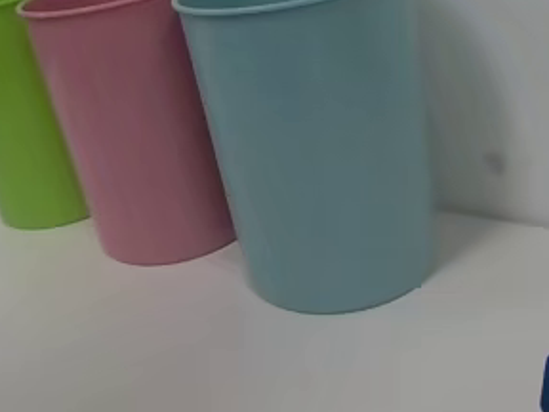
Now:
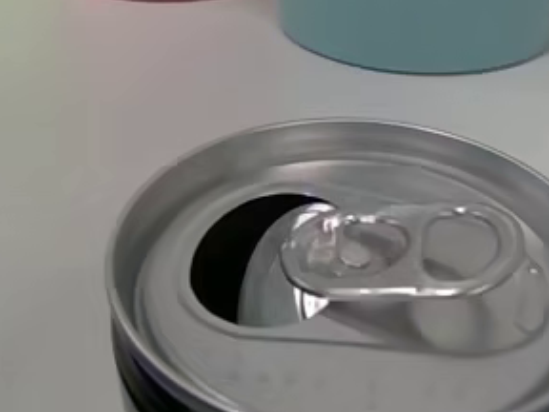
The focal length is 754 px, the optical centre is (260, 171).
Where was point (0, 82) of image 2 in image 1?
[64, 356]
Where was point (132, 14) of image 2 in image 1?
[147, 278]
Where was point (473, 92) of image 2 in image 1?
[370, 323]
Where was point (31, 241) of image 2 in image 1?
out of view
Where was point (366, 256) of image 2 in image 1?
out of view
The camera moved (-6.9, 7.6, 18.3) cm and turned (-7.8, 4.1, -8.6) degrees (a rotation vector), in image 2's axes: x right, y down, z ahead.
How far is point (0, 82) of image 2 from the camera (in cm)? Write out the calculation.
Match in image 1: (64, 356)
Lens distortion: small
Corrected for the turn = (64, 356) rotated by (7.8, -4.1, 8.6) degrees = (-8, 218)
Parallax in y = 218 − 82 = 136 px
Pixels from centre = 218 − 171 = 47 px
Depth = (focal length × move down − pixels from centre × move ahead) ÷ parallax = (754 × 7.6 − 47 × 18.3) ÷ 136 = (5730.4 − 860.1) ÷ 136 = 4870.3 ÷ 136 = 35.8 cm
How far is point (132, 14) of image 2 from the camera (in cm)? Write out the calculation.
Match in image 1: (147, 278)
Lens distortion: small
Corrected for the turn = (147, 278) rotated by (7.8, -4.1, 8.6) degrees = (85, 154)
Parallax in y = 154 − 14 = 140 px
Pixels from centre = 154 − 171 = -17 px
Depth = (focal length × move down − pixels from centre × move ahead) ÷ parallax = (754 × 7.6 − (-17) × 18.3) ÷ 140 = (5730.4 − (-311.1)) ÷ 140 = 6041.5 ÷ 140 = 43.2 cm
